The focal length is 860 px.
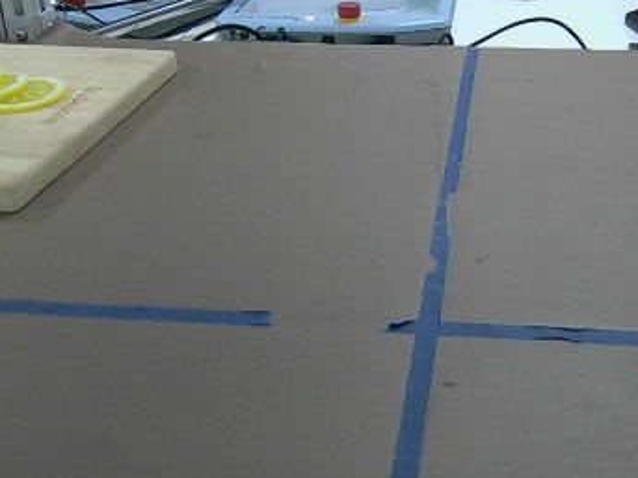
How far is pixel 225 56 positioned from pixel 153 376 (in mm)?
410

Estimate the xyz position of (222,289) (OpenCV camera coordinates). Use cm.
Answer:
(-4.6, 2.4, 42.3)

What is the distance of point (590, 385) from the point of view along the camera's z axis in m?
0.343

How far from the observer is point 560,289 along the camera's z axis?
15.84 inches

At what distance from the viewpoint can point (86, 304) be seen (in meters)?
0.422

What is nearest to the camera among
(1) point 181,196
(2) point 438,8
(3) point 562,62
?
(1) point 181,196

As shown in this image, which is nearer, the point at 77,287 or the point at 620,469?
the point at 620,469

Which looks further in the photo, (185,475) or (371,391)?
(371,391)

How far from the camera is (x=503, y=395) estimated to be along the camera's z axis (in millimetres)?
343

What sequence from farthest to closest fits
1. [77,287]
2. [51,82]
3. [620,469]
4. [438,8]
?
[438,8]
[51,82]
[77,287]
[620,469]

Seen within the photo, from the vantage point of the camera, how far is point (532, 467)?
1.013ft

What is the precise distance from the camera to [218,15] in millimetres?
1105

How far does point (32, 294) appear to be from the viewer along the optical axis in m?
0.431

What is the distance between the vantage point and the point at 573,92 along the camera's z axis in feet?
2.035

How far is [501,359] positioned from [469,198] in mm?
146

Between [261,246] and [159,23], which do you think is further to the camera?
[159,23]

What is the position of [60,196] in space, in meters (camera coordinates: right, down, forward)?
(-0.149, -0.025, 0.519)

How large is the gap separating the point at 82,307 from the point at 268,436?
0.131 m

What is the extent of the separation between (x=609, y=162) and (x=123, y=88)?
1.108 ft

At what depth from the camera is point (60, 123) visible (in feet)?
1.867

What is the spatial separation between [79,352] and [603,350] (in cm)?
22.6

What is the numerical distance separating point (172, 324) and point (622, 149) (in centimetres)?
30.5

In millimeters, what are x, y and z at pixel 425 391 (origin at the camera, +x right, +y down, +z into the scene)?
(43, 62, 349)
